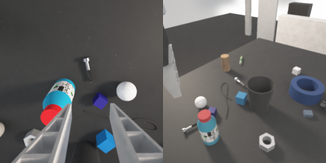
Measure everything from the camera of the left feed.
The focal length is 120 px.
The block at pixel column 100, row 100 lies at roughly 24.7 centimeters from the camera.
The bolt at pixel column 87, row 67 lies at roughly 23.4 centimeters from the camera.
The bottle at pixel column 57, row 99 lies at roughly 18.5 centimeters from the camera.
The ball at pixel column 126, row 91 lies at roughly 22.1 centimeters from the camera.
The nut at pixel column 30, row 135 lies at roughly 29.3 centimeters from the camera.
